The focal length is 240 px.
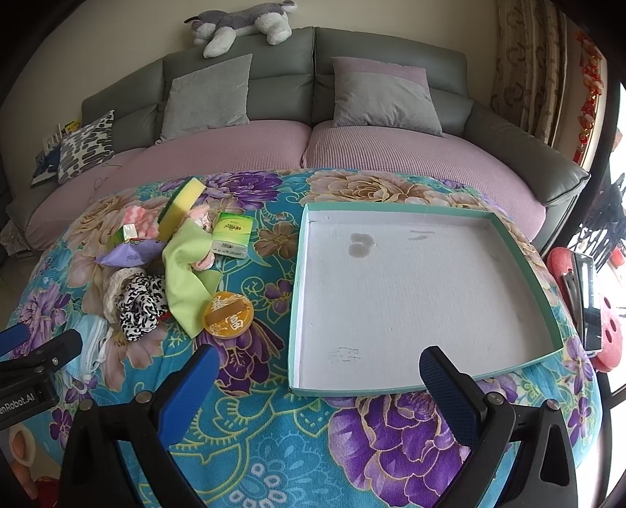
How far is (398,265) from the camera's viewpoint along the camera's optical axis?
267 mm

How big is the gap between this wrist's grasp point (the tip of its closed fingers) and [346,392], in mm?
64

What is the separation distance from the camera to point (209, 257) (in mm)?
246

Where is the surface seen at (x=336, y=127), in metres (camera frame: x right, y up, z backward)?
(0.062, 0.494, -0.692)

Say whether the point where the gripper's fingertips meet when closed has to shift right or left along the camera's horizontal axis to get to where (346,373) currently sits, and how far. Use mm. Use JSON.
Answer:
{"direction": "right", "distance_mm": 23}

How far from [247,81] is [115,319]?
0.995 meters

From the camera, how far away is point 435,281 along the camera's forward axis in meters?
0.249

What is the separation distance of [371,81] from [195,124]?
0.671m

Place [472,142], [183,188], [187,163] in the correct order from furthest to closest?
[472,142] > [187,163] > [183,188]

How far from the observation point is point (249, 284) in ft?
0.840

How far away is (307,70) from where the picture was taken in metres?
0.774

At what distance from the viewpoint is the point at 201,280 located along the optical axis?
0.257m

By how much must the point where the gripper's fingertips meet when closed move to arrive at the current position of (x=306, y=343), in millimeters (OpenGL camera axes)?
(-11, -25, -83)

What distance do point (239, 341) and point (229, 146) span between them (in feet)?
1.899

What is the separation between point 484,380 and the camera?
17.4 centimetres

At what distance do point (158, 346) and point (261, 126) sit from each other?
790 millimetres

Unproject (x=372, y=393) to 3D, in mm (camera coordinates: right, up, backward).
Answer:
(42, -90, -167)

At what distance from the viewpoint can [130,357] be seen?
0.617ft

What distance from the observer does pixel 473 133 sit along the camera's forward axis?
768 mm

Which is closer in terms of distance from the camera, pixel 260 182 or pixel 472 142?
pixel 260 182

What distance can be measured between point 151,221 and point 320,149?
467 mm

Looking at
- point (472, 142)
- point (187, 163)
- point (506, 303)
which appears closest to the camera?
point (506, 303)

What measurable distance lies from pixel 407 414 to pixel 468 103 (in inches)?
51.56

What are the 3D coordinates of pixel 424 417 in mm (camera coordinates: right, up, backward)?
(89, -118, -162)

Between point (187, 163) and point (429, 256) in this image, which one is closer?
point (429, 256)

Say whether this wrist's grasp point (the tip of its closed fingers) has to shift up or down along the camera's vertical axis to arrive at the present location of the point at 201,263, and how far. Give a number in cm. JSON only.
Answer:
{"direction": "up", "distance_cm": 4.9}

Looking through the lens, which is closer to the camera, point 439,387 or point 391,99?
point 439,387
